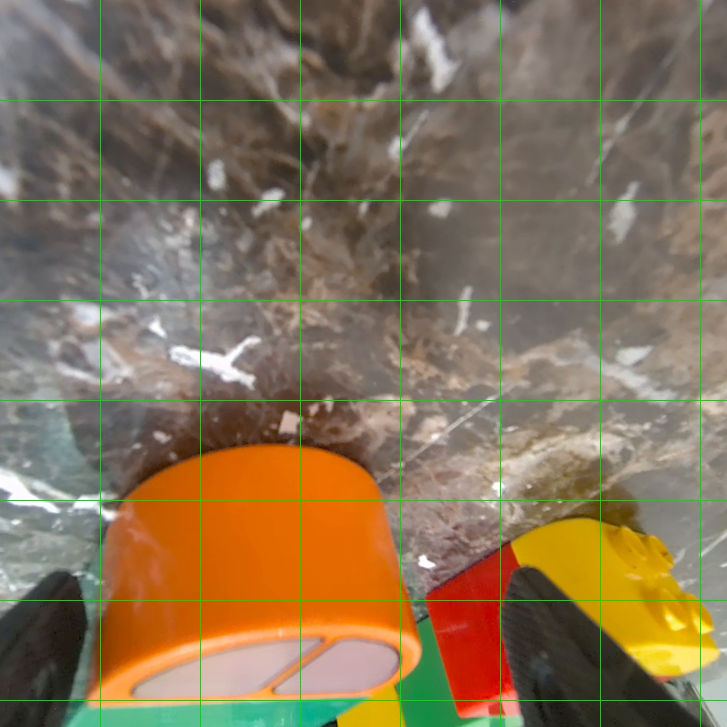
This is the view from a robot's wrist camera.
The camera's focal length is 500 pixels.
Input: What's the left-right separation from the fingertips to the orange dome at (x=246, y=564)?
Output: Left by 0.3 inches
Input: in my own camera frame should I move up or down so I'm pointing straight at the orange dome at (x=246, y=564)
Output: Up
